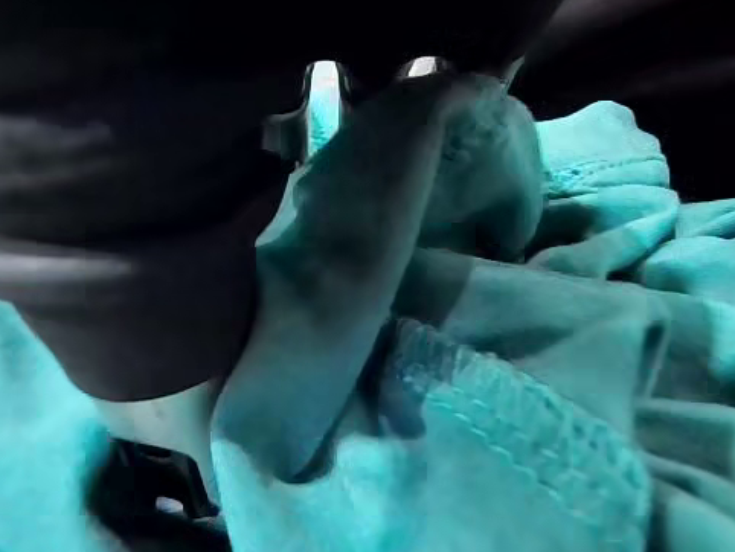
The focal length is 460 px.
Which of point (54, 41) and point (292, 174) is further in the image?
point (292, 174)

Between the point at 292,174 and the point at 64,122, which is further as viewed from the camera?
the point at 292,174

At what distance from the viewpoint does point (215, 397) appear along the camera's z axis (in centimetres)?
6.8

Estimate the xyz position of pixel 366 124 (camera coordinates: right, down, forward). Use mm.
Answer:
(0, -27, 85)

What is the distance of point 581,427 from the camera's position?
0.08 metres

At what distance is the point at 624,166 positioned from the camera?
0.412 ft

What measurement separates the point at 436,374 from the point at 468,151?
44 millimetres

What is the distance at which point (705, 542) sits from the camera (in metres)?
0.09

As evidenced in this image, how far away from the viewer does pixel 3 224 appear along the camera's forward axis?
61 mm

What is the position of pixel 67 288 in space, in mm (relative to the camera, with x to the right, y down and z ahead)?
(-43, 2, 62)

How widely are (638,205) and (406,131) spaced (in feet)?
0.25

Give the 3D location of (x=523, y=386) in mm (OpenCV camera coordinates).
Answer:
(26, 18, 78)

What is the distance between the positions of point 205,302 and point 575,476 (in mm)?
65

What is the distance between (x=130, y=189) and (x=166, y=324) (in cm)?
2.0

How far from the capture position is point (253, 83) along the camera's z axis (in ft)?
0.21

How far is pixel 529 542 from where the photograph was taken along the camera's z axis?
0.07 metres

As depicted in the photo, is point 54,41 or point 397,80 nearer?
point 54,41

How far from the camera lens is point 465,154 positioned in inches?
3.69

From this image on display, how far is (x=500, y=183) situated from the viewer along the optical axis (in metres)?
0.10

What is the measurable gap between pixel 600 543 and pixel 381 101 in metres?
0.08
